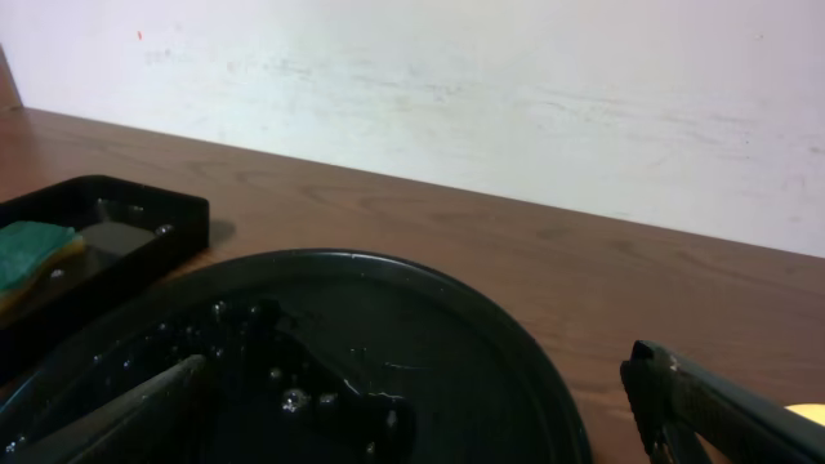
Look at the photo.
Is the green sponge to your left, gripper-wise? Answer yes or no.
Yes
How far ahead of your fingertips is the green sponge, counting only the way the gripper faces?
265 millimetres
